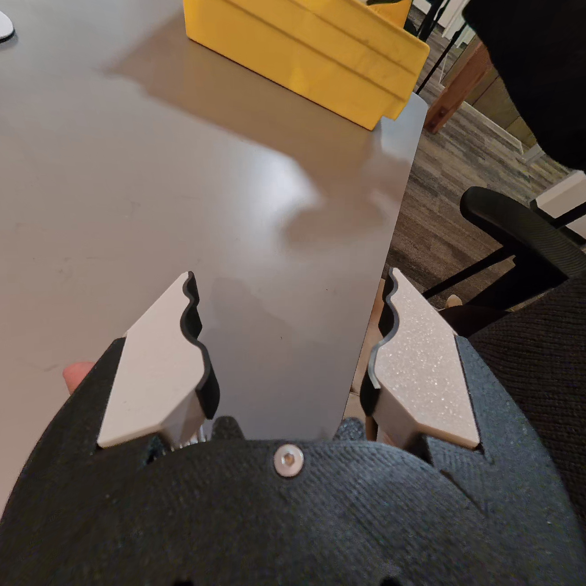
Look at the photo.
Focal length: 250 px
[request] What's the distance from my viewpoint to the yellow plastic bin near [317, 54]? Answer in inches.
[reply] 11 in
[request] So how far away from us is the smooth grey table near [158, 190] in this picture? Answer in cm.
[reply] 19 cm
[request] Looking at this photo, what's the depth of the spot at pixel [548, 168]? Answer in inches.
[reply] 125 in
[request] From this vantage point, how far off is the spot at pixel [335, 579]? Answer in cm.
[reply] 4 cm
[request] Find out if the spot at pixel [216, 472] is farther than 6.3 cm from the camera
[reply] no
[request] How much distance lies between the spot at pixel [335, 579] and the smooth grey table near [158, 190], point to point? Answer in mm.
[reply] 229 mm
